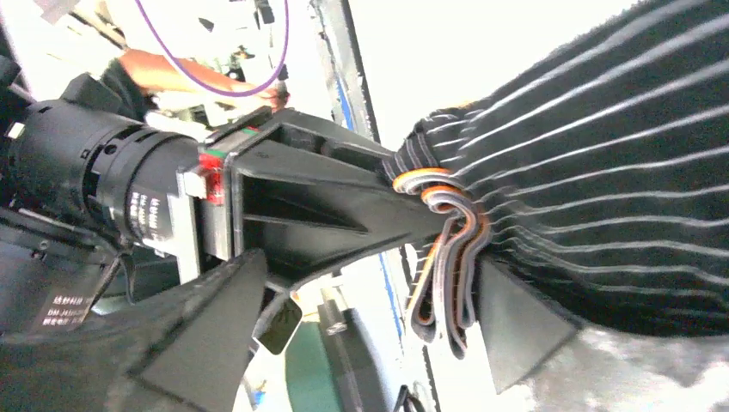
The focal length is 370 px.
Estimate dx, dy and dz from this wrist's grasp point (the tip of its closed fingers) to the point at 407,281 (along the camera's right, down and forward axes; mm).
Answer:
(32, 38, 144)

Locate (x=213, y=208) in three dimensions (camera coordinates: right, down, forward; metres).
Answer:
(-0.058, -0.001, 0.140)

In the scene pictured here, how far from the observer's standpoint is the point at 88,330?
67mm

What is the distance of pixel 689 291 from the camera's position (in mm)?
72

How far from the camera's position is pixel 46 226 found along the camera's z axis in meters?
0.17

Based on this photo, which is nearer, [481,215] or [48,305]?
[481,215]

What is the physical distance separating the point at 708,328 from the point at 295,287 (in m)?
0.13

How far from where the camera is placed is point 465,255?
12.5 cm

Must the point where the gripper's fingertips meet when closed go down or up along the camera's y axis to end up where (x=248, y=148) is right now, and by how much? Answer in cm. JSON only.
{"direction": "up", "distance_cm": 4.1}

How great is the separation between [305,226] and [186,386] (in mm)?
70

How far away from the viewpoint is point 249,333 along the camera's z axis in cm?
13.0

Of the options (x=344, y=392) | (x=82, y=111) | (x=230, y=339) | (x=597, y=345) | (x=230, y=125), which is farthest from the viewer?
(x=344, y=392)

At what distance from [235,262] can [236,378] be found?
0.122 ft

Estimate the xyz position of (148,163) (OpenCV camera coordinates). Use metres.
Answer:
(-0.097, -0.021, 0.163)

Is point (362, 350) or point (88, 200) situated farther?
point (362, 350)

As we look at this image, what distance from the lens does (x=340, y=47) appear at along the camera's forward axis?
287 millimetres

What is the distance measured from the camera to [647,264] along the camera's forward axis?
0.256 ft

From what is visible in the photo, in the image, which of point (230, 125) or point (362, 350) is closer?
point (230, 125)

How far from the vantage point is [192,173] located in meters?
0.13

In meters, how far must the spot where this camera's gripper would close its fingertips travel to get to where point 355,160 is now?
0.04

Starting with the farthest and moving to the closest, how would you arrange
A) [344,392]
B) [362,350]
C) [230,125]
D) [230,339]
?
[362,350] → [344,392] → [230,125] → [230,339]

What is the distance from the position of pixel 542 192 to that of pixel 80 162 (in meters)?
0.19

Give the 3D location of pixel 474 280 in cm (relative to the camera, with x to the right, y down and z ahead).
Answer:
(4.0, 2.6, 14.0)

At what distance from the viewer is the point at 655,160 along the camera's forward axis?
0.07 m

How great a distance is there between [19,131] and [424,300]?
0.651ft

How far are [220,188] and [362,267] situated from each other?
1.283 ft

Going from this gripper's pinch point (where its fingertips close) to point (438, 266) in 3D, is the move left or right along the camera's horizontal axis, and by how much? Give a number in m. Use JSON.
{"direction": "right", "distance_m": 0.025}
